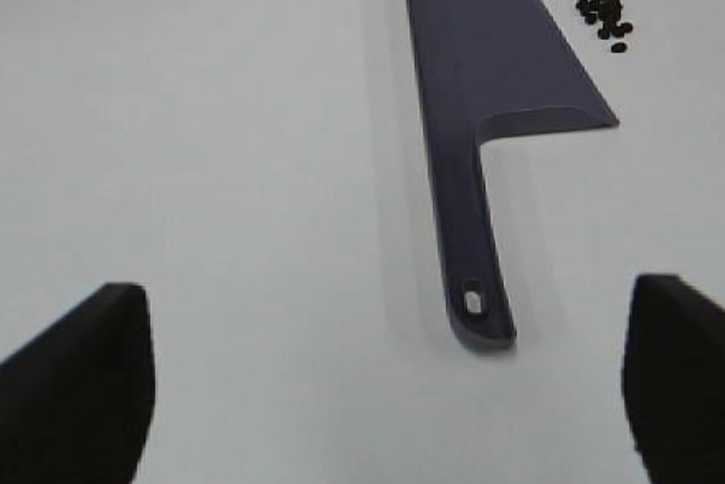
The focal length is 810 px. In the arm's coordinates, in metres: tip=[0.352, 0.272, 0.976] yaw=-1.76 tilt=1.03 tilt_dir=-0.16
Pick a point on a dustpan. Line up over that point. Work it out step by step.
Dustpan: at (494, 45)
Where the gripper would land: below the image
Offset right in the image ≈ 0.064 m
Offset up in the image ≈ 0.298 m
Image right, in the arm's axes = (cos(yaw), sin(yaw)) = (cos(-1.76), sin(-1.76)) = (-0.188, -0.982)
Image up, in the arm's axes = (-sin(yaw), cos(yaw)) = (0.982, -0.188)
Move = offset right × image right + offset up × image up = 0.064 × (-0.188, -0.982) + 0.298 × (0.982, -0.188) = (0.281, -0.119) m
Goal = tip + move = (0.352, 0.272) + (0.281, -0.119) = (0.633, 0.153) m
Distance to move = √(0.281² + (-0.119)²) = 0.305 m
Lined up before moving (within 0.02 m)? 0.305 ≥ 0.02, so no
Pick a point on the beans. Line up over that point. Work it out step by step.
Beans: at (603, 7)
Where the gripper would land: below the image
Offset right in the image ≈ 0.134 m
Offset up in the image ≈ 0.326 m
Image right, in the arm's axes = (cos(yaw), sin(yaw)) = (cos(-1.76), sin(-1.76)) = (-0.188, -0.982)
Image up, in the arm's axes = (-sin(yaw), cos(yaw)) = (0.982, -0.188)
Move = offset right × image right + offset up × image up = 0.134 × (-0.188, -0.982) + 0.326 × (0.982, -0.188) = (0.295, -0.193) m
Goal = tip + move = (0.352, 0.272) + (0.295, -0.193) = (0.647, 0.079) m
Distance to move = √(0.295² + (-0.193)²) = 0.353 m
Lined up before moving (within 0.02 m)? 0.353 ≥ 0.02, so no
